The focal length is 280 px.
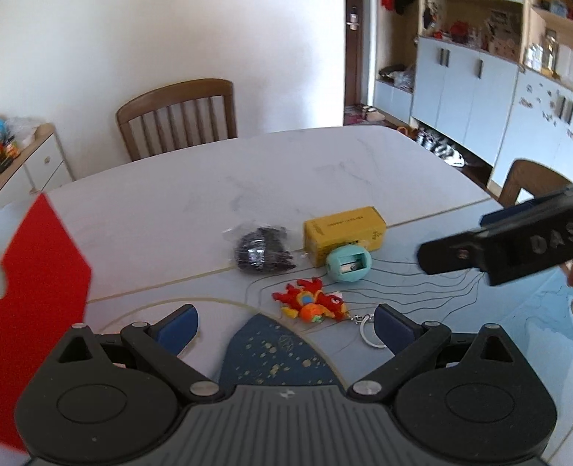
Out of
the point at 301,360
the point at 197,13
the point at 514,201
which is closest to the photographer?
the point at 301,360

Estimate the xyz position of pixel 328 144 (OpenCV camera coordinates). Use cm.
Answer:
(6.8, -14.3, 43.2)

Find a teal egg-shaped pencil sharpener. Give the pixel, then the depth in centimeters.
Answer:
[349,267], 22.3 centimeters

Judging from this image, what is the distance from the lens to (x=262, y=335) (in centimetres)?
19.8

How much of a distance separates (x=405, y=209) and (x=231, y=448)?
1.024 ft

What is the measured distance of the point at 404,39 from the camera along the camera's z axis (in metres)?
2.247

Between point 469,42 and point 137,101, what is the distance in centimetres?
241.6

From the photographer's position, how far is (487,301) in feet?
0.662

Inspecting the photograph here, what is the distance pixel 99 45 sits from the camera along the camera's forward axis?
2.213 feet

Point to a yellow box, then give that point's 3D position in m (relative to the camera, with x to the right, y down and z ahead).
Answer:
(345,234), at (0.049, 0.001, 0.230)

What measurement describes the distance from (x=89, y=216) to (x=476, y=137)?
224.2 cm

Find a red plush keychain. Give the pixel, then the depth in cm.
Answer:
(312, 299), 20.5 cm

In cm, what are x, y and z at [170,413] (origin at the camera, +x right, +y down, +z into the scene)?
(-2.5, 3.8, 4.7)

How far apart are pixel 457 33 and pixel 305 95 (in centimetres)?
182.0

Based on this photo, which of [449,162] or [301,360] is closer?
[301,360]

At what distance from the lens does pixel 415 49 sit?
2.084 metres

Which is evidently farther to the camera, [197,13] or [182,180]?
[197,13]

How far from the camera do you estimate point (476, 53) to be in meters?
1.293

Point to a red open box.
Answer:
(37,290)

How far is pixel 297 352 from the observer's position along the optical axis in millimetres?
186

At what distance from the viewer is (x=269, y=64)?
0.979 meters
